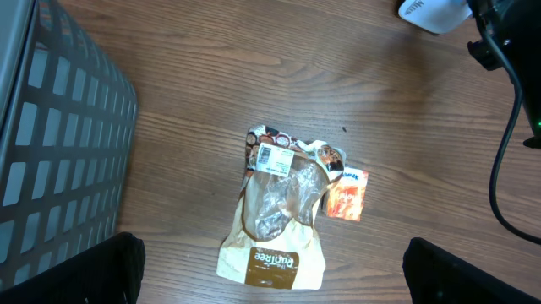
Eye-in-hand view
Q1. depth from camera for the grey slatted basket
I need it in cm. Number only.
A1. 20.5

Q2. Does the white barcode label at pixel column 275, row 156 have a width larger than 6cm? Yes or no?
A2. No

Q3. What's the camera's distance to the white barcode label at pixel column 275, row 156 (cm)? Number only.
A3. 37.9

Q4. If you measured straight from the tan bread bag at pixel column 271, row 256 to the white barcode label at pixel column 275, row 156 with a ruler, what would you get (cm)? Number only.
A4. 13.6

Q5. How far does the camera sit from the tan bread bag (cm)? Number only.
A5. 37.4

